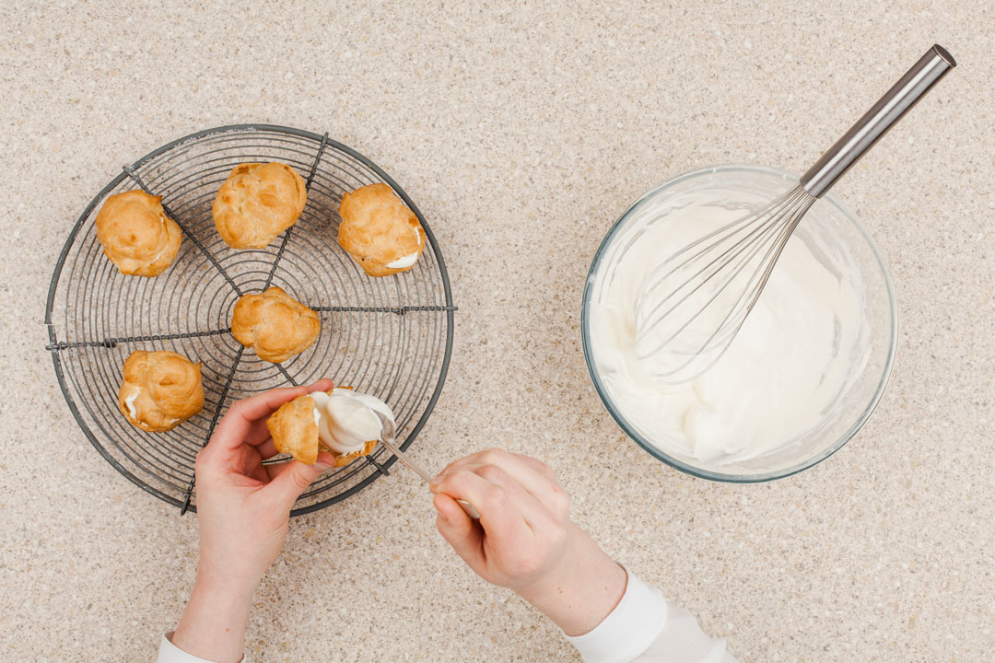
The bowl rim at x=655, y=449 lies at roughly 60 centimetres from the camera.
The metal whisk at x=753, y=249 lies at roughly 61 centimetres from the camera.
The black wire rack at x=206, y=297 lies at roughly 67 centimetres from the camera.
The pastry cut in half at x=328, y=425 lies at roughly 59 centimetres from the camera.
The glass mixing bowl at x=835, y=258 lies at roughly 63 centimetres from the camera.
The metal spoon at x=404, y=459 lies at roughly 56 centimetres from the camera.
